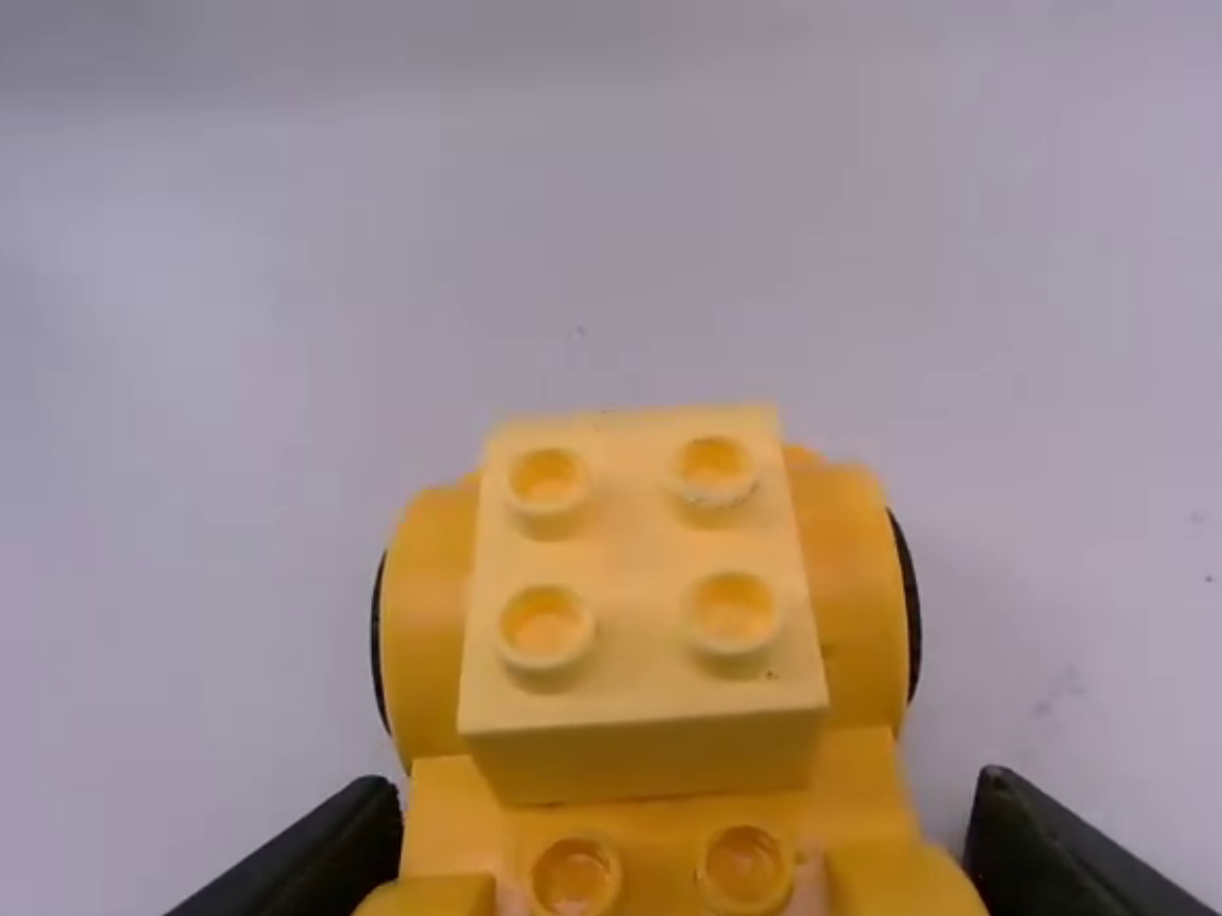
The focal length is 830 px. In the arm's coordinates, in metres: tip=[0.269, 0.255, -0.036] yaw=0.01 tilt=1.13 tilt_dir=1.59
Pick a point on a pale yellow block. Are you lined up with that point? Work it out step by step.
Pale yellow block: at (644, 710)
Spot straight below the gripper: (684, 819)
Gap right in the image ≈ -0.003 m
Gap up in the image ≈ -0.001 m
Image right, in the arm's axes = (cos(yaw), sin(yaw)) = (cos(0.01), sin(0.01)) = (1.000, 0.010)
Image up, in the arm's axes = (-sin(yaw), cos(yaw)) = (-0.010, 1.000)
Move = gap right × image right + gap up × image up = -0.003 × (1.000, 0.010) + (-0.001) × (-0.010, 1.000) = (-0.003, -0.001) m
New position = tip + move = (0.269, 0.255) + (-0.003, -0.001) = (0.266, 0.254) m
Length of the move = √((-0.003)² + (-0.001)²) = 0.003 m
Lined up (within 0.02 m)? 0.003 < 0.02, so yes
